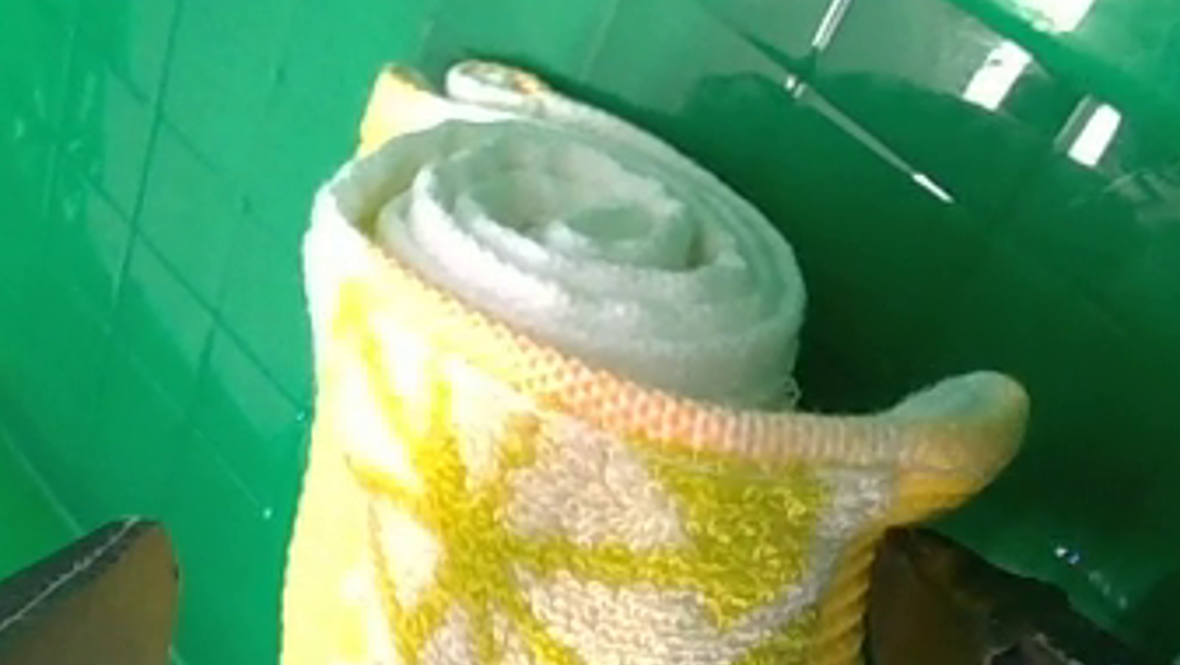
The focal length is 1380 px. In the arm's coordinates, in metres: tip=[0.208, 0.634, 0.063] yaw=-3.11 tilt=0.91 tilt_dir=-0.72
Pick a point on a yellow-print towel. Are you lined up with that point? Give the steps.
Yellow-print towel: at (579, 568)
Where the gripper would land if lowered straight down: (515, 559)
Offset right in the image ≈ 0.024 m
Offset up in the image ≈ 0.012 m
Image right, in the arm's axes = (cos(yaw), sin(yaw)) = (cos(-3.11), sin(-3.11)) = (-1.000, -0.032)
Image up, in the arm's axes = (-sin(yaw), cos(yaw)) = (0.032, -1.000)
Move = offset right × image right + offset up × image up = 0.024 × (-1.000, -0.032) + 0.012 × (0.032, -1.000) = (-0.024, -0.013) m
Target = tip + move = (0.208, 0.634) + (-0.024, -0.013) = (0.184, 0.621) m
Distance to move = √((-0.024)² + (-0.013)²) = 0.027 m
Lined up (within 0.02 m)? 0.027 ≥ 0.02, so no
